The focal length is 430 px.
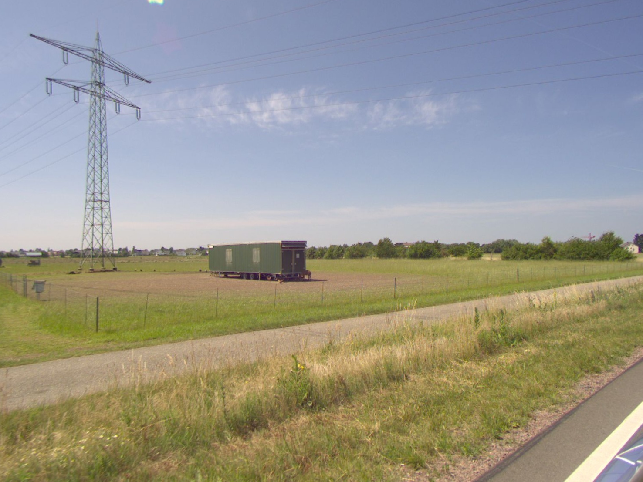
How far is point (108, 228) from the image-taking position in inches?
2293

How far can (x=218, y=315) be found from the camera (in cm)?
1509

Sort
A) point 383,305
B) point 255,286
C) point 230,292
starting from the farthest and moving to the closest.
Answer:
point 255,286 → point 230,292 → point 383,305

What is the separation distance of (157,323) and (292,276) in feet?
79.8

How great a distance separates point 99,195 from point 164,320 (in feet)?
172

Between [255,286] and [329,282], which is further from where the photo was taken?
[329,282]

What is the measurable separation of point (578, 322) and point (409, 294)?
1352 cm

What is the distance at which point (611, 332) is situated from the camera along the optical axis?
8.27 m

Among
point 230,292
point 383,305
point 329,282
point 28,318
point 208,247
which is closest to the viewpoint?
point 28,318

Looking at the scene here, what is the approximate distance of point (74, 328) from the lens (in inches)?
499

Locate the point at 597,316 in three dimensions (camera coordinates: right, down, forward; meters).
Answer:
(6.51, 1.73, 10.90)

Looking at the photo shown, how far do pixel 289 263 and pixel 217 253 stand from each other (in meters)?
10.3

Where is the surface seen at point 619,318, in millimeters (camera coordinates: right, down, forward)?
(6565, 1666, 10240)

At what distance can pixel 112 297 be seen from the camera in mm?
22342

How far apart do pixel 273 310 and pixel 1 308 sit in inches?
460

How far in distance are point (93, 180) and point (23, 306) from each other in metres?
46.1

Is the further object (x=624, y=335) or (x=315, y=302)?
(x=315, y=302)

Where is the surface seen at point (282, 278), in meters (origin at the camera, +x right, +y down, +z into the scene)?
(-3.49, 3.12, 37.52)

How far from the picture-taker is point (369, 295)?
75.3ft

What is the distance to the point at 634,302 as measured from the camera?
13735 millimetres

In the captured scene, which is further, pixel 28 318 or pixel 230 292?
pixel 230 292

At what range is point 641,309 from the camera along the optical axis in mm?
11757

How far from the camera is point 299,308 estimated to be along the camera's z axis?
17699 millimetres
